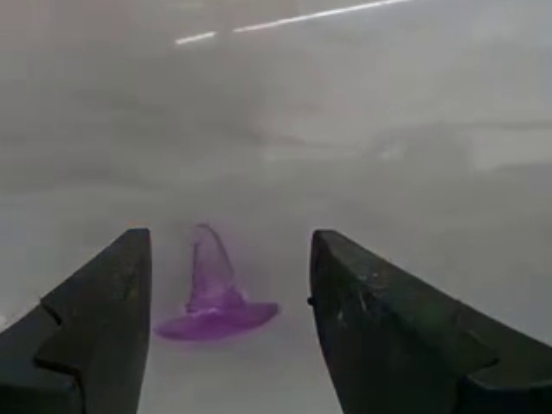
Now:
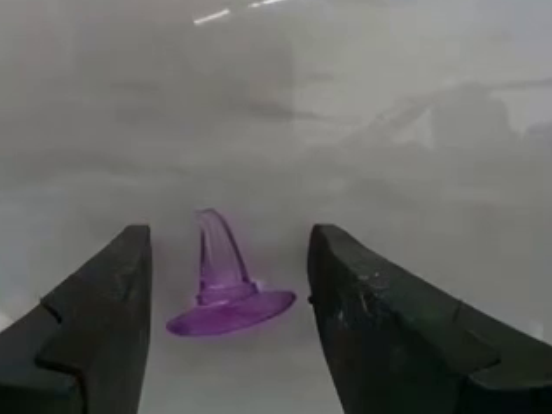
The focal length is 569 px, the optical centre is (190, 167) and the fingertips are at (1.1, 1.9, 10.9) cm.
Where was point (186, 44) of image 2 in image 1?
[174, 67]
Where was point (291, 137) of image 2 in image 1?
[271, 160]
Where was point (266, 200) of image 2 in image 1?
[250, 217]
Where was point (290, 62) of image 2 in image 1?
[272, 90]
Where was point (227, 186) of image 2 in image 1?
[212, 203]
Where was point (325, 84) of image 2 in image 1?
[305, 113]
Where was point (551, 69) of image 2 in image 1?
[517, 113]
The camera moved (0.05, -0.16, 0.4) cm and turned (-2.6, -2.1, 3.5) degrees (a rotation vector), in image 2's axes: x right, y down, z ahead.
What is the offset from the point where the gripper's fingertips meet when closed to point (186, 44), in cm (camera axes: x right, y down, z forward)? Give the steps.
In image 1: (174, 67)
Lens distortion: small
Corrected for the turn = (174, 67) rotated by (2.6, 2.1, -3.5) degrees = (188, 41)
Disparity in y = 41 - 44 = -3 px, too small to triangulate
Depth: about 10.4 cm
Right of the camera = (x - centre x) * depth / focal length = (186 - 190) * 10.4 / 569 = -0.1 cm
Down from the camera = (y - centre y) * depth / focal length = (44 - 167) * 10.4 / 569 = -2.2 cm
From the fingertips = (right, down, depth) - fingertips = (-0.1, -2.2, 10.4) - (1.1, 1.9, 10.9) = (-1.2, -4.1, -0.5) cm
Would closing now pinch that exact spot? no
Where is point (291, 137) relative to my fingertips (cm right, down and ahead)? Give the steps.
In image 1: (271, 160)
Lens distortion: small
Corrected for the turn = (271, 160) rotated by (2.6, 2.1, -3.5) degrees = (291, 128)
Disparity in y = 128 - 137 = -9 px, too small to triangulate
Depth: about 10.5 cm
Right of the camera = (x - centre x) * depth / focal length = (291 - 190) * 10.5 / 569 = 1.9 cm
Down from the camera = (y - centre y) * depth / focal length = (137 - 167) * 10.5 / 569 = -0.6 cm
From the fingertips = (right, down, depth) - fingertips = (1.9, -0.6, 10.5) - (1.1, 1.9, 10.9) = (0.8, -2.5, -0.4) cm
Would closing now pinch that exact spot? no
